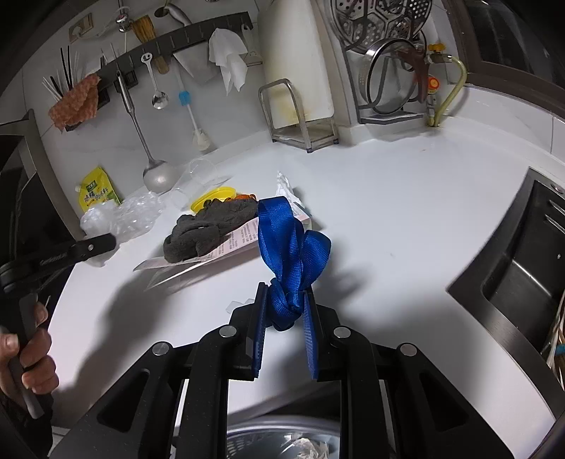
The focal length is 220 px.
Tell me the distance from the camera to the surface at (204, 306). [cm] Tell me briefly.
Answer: 18.1 cm from the camera.
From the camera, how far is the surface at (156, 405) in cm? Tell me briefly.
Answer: Close to 4.0 cm.
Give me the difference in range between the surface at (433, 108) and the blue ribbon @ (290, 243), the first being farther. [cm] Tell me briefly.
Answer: Estimated 27.0 cm.
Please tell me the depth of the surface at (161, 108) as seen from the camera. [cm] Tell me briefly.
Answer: About 42.6 cm from the camera.
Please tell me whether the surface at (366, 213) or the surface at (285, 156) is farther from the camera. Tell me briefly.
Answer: The surface at (285, 156) is the more distant one.
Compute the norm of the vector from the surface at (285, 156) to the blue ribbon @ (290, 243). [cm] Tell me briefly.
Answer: I get 37.4 cm.
